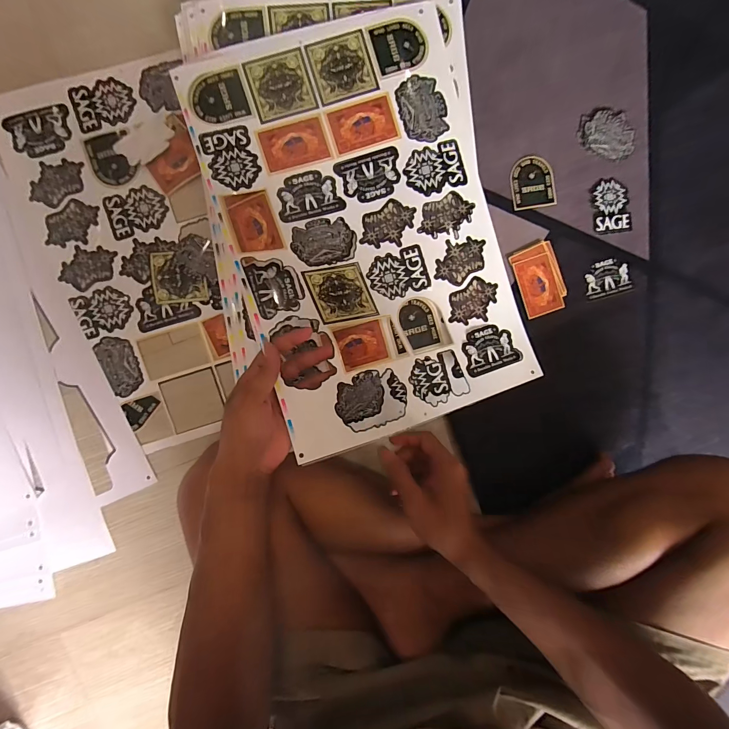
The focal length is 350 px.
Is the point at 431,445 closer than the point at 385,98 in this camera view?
Yes

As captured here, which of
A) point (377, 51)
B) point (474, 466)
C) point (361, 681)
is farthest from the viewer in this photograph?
point (474, 466)

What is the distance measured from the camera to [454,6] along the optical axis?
17.12 inches

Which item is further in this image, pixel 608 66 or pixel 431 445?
pixel 608 66

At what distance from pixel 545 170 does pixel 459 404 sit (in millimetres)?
351

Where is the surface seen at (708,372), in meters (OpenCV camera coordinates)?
(0.494, 0.011, 0.501)

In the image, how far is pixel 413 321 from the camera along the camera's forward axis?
1.457 ft

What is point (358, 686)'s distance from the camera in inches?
14.19

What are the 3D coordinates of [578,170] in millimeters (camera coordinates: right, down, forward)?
(296, -267, 481)

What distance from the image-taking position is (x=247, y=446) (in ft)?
1.069

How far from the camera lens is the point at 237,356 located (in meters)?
0.443

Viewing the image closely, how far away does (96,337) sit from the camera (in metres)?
0.454

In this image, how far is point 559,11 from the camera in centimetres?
47.2

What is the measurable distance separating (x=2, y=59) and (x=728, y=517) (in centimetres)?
98.3

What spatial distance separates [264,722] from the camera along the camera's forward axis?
1.039 ft

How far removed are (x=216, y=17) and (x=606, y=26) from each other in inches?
20.28

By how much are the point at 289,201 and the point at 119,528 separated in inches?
19.05

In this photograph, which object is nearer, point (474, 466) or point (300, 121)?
point (300, 121)

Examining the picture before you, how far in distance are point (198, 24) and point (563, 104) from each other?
0.478 m

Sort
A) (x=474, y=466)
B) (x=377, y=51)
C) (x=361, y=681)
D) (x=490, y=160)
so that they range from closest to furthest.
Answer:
(x=361, y=681) < (x=377, y=51) < (x=490, y=160) < (x=474, y=466)

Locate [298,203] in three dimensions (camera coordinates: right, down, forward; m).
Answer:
(-0.080, -0.195, 0.422)

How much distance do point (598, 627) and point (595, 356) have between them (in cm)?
32.9

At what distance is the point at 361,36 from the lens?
41.8 centimetres
